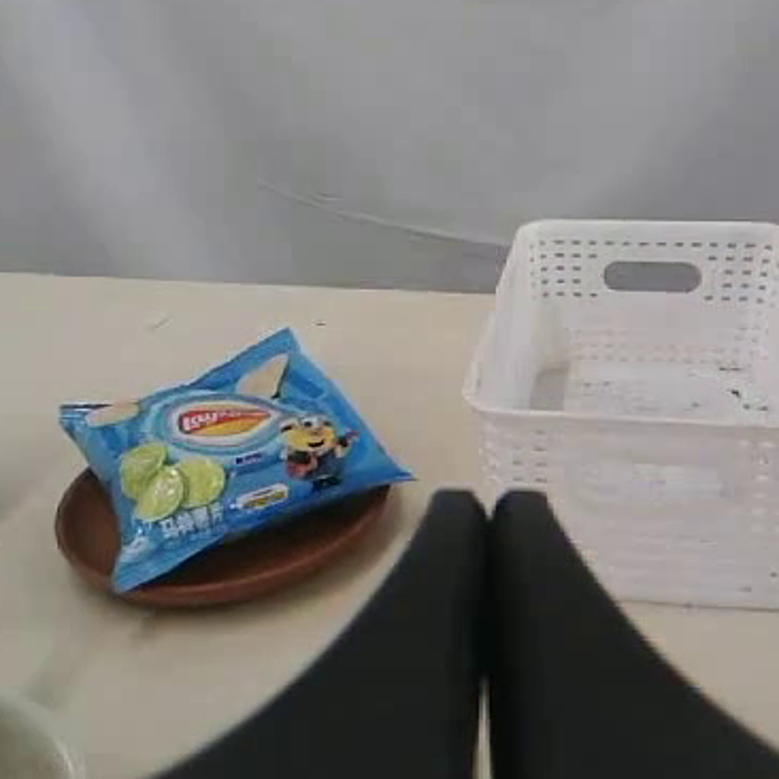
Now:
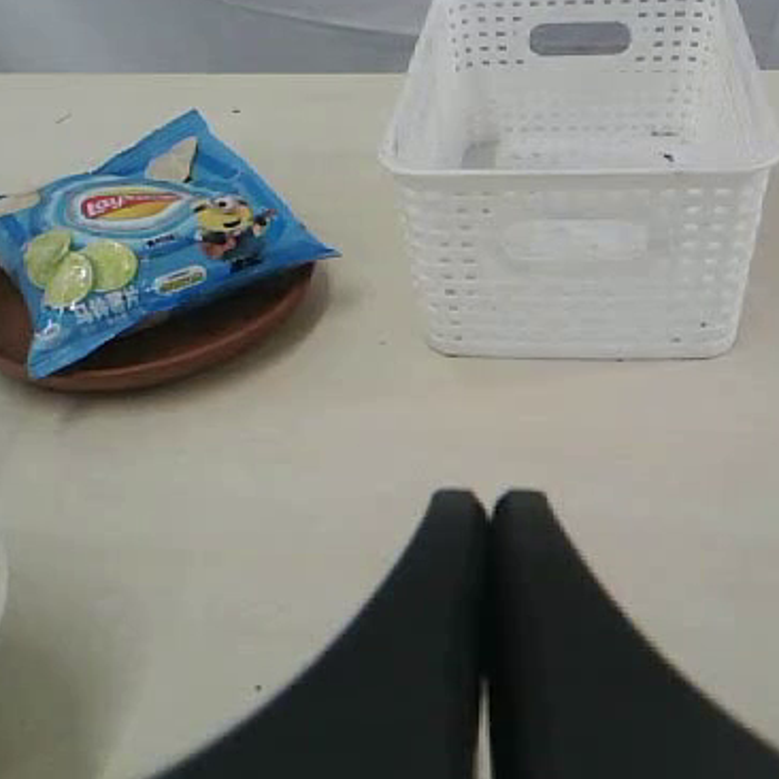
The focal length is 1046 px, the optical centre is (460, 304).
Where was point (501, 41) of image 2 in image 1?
[576, 275]
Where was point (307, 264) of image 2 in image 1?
[384, 487]
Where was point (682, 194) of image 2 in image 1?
[754, 446]
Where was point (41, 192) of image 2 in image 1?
[141, 404]
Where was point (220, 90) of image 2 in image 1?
[309, 302]
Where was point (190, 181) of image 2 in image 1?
[278, 398]
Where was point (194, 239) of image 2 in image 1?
[280, 458]
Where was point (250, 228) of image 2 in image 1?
[332, 449]
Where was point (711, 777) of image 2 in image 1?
on the gripper
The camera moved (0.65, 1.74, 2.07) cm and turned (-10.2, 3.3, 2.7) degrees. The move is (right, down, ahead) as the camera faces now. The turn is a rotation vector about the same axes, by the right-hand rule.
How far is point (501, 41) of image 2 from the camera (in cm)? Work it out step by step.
Same point in image 1: (576, 275)
Lens distortion: small
Corrected for the turn = (576, 275) rotated by (10.2, -3.3, -2.7) degrees = (511, 82)
Parallax in y = 82 - 41 = 41 px
Pixels from centre = 82 - 304 = -222 px
Depth = (focal length * move down - pixels from centre * move ahead) / parallax = (1046 * 1.74 - (-222) * 2.07) / 41 = (1820.04 - (-459.54)) / 41 = 2279.58 / 41 = 55.6 cm
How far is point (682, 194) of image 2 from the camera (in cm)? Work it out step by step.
Same point in image 1: (754, 446)
Lens distortion: small
Corrected for the turn = (754, 446) rotated by (10.2, -3.3, -2.7) degrees = (690, 246)
Parallax in y = 246 - 194 = 52 px
Pixels from centre = 246 - 304 = -58 px
Depth = (focal length * move down - pixels from centre * move ahead) / parallax = (1046 * 1.74 - (-58) * 2.07) / 52 = (1820.04 - (-120.06)) / 52 = 1940.1 / 52 = 37.3 cm
